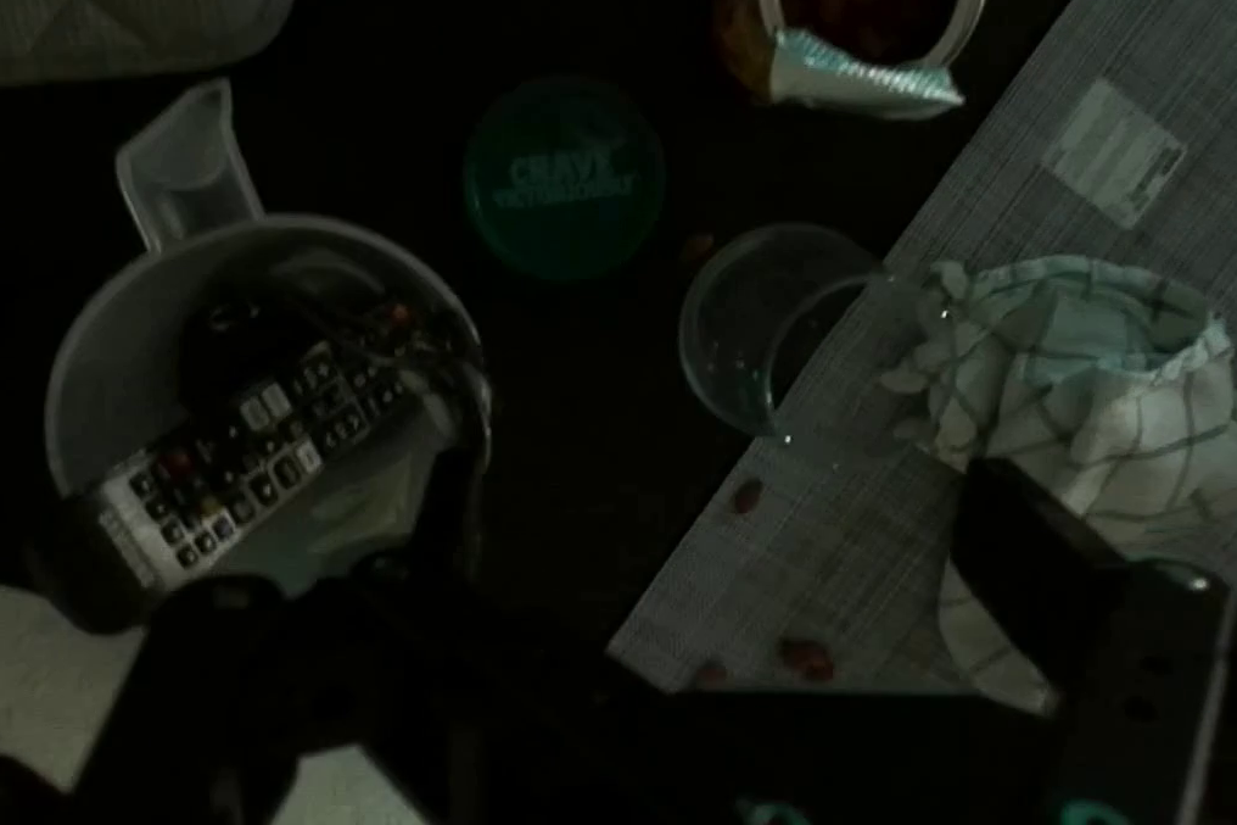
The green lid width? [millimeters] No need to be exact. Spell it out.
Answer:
Eighty-six millimetres
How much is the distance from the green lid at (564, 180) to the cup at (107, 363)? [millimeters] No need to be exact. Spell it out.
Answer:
One hundred ninety millimetres
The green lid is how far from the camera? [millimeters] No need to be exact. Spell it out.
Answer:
Three hundred seventy-two millimetres
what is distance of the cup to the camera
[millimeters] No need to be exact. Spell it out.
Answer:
Two hundred seventy-three millimetres
